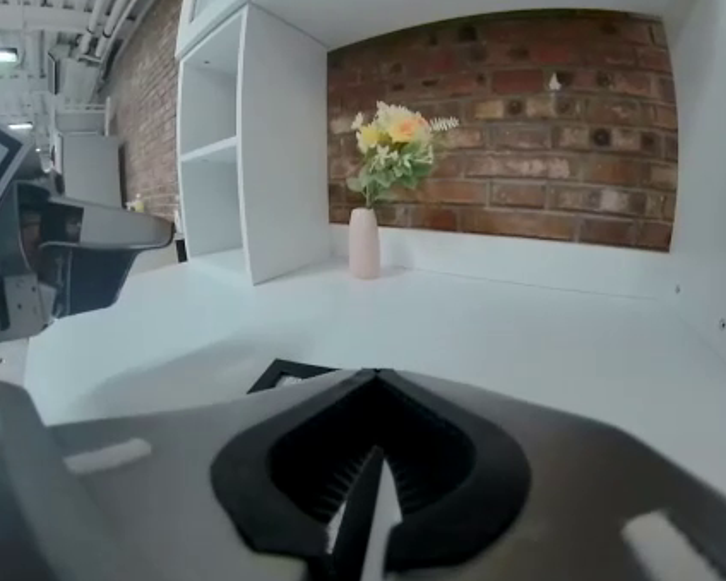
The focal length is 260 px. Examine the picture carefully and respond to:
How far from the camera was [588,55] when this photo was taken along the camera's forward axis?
0.25 m

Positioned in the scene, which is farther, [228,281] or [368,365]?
[228,281]

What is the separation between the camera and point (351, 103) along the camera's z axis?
0.53m

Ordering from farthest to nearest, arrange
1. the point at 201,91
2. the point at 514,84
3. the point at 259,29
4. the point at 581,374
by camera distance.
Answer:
1. the point at 201,91
2. the point at 514,84
3. the point at 259,29
4. the point at 581,374

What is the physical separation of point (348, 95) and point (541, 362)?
2.189ft

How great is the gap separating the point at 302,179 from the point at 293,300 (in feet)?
0.83

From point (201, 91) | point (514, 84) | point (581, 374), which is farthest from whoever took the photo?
point (201, 91)

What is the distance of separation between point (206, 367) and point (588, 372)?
378mm

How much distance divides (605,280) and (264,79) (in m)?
0.68

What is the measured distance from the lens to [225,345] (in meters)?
0.28

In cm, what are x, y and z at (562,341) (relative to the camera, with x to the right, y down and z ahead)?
(22.6, 6.8, 25.4)

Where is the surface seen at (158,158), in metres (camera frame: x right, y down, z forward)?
(-1.237, -0.720, 1.178)

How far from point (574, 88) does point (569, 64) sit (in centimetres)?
5.1

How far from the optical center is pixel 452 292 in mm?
398

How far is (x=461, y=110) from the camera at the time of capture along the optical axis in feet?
1.38

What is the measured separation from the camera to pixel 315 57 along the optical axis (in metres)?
0.40

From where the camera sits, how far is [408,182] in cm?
36.8

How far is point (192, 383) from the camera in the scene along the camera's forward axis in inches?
8.76

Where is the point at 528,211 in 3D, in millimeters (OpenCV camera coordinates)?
(328, -146, 436)

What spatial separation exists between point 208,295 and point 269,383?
0.833 ft

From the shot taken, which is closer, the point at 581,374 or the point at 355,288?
the point at 581,374

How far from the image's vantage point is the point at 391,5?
275mm

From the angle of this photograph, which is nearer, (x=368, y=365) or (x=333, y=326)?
(x=368, y=365)
